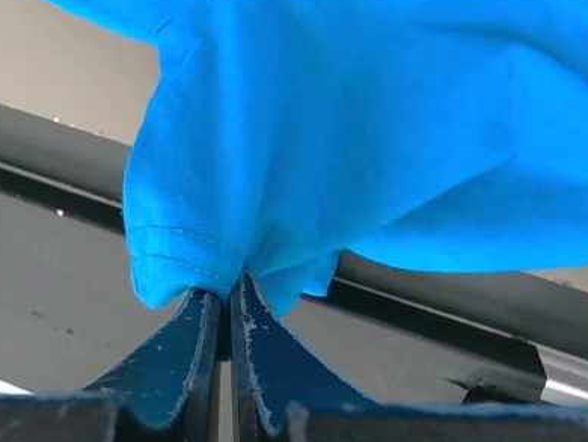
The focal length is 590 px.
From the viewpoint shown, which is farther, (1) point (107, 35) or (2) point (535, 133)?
(1) point (107, 35)

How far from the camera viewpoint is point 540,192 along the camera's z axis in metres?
0.181

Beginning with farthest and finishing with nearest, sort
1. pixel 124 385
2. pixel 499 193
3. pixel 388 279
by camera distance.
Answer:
pixel 388 279 → pixel 499 193 → pixel 124 385

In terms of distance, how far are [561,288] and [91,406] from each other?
21.8 cm

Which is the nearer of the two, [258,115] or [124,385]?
[124,385]

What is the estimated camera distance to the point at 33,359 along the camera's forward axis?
287 mm

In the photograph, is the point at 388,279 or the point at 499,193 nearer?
the point at 499,193

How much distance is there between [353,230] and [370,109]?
0.119 ft

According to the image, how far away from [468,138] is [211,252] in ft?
0.285

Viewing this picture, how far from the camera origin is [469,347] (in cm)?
23.6

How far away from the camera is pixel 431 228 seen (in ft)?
0.603

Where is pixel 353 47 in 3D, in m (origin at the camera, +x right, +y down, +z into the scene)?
(0.018, -0.052, 0.178)

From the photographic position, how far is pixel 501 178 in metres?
0.181

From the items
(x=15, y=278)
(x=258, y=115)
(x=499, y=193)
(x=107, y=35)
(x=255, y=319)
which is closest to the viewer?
(x=255, y=319)

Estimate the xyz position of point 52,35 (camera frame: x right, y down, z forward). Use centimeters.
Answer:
(-8.9, -6.9, 20.8)

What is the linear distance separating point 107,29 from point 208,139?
8.4 cm

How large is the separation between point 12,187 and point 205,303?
6.92 inches

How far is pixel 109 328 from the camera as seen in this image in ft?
0.874

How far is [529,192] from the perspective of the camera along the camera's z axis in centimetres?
18.1

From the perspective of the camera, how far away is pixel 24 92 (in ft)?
0.729

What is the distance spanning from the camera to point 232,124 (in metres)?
0.154

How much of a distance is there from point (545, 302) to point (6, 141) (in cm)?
23.0

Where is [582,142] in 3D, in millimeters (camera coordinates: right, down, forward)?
(82, -23, 175)
